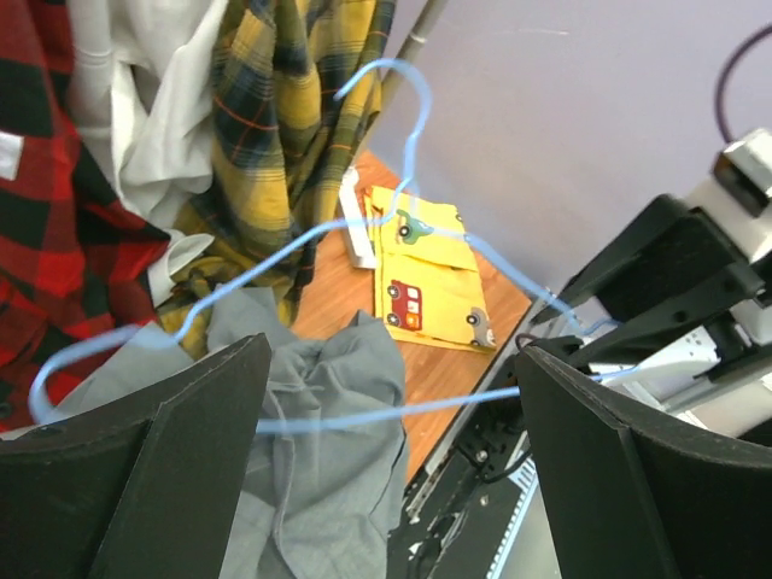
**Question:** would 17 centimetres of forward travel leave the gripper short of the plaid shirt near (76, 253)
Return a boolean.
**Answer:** false

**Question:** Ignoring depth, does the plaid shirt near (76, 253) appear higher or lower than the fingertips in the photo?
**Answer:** higher

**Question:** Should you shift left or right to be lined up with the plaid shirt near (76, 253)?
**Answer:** left

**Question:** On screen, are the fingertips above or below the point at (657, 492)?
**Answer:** above

